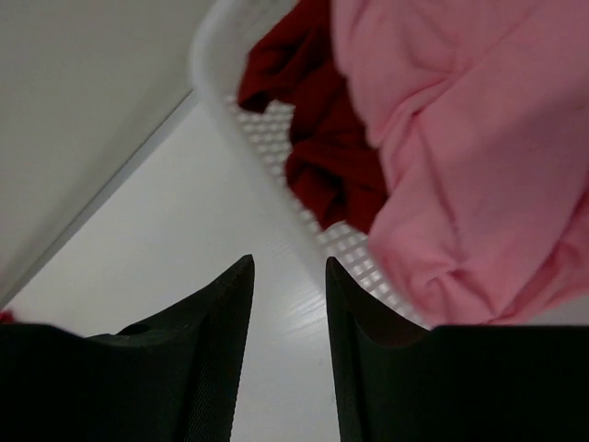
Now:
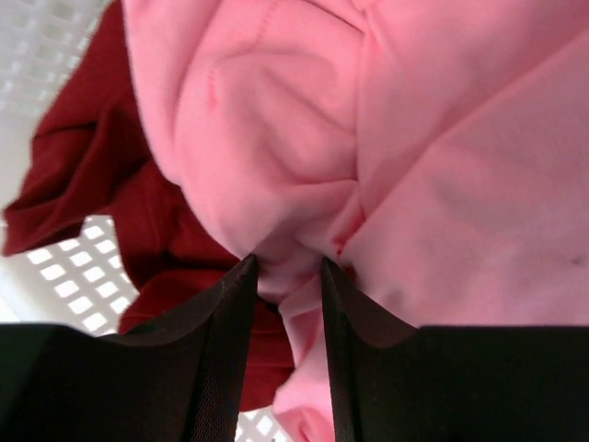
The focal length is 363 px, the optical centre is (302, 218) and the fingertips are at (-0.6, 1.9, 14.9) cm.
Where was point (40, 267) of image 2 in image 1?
[243, 124]
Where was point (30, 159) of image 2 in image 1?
[247, 64]
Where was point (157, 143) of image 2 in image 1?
[341, 45]
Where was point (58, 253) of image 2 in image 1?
[252, 120]
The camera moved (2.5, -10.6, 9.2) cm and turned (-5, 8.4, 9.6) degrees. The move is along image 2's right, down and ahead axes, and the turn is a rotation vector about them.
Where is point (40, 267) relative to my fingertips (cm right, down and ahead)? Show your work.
Same point in image 1: (243, 124)
Lens distortion: small
Without the rotation = (243, 124) rotated by (5, -8.4, -9.6) degrees = (166, 102)
Parallax in y = 102 − 267 = -165 px
Pixels from centre = 102 − 218 = -116 px
Depth = (focal length × move down − pixels from centre × move ahead) / parallax = (363 × (-10.6) − (-116) × 9.2) / (-165) = (-3847.8 − (-1067.2)) / (-165) = -2780.6 / (-165) = 16.9 cm
Right of the camera ≈ -12.4 cm
Down from the camera ≈ 2.3 cm
Offset = (right, down, depth) − fingertips = (-12.4, 2.3, 16.9) − (-0.6, 1.9, 14.9) = (-11.8, 0.4, 2.0) cm
Would closing now pinch that exact spot? no
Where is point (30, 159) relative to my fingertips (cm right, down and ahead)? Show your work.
Same point in image 1: (247, 64)
Lens distortion: small
Without the rotation = (247, 64) rotated by (5, -8.4, -9.6) degrees = (157, 35)
Parallax in x = 157 − 30 = 127 px
Pixels from centre = 157 − 302 = -145 px
Depth = (focal length × move right − pixels from centre × move ahead) / parallax = (363 × 2.5 − (-145) × 9.2) / 127 = (907.5 − (-1334)) / 127 = 2241.5 / 127 = 17.6 cm
Right of the camera ≈ -13.4 cm
Down from the camera ≈ -2.9 cm
Offset = (right, down, depth) − fingertips = (-13.4, -2.9, 17.6) − (-0.6, 1.9, 14.9) = (-12.8, -4.8, 2.7) cm
Would closing now pinch that exact spot? no
